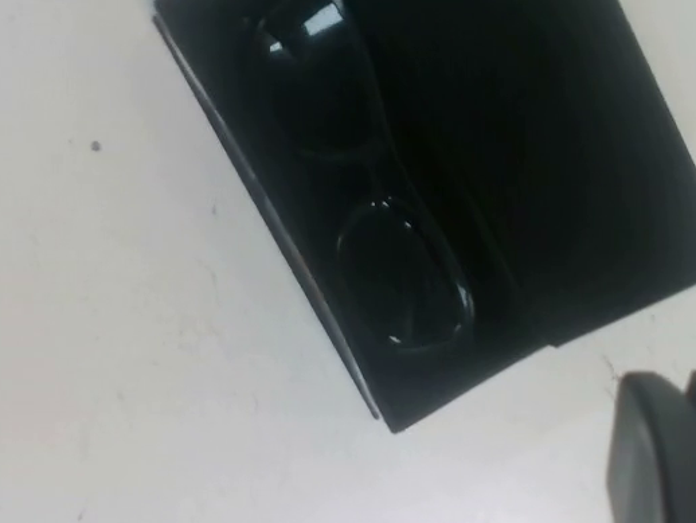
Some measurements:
- How far from the camera would you say the spot at pixel (316, 125) is?
- 10.8 inches
- What's the camera depth reading for the case at (552, 151)?
- 10.7 inches
- What's the camera depth reading for the spot at pixel (509, 413)?
- 12.6 inches
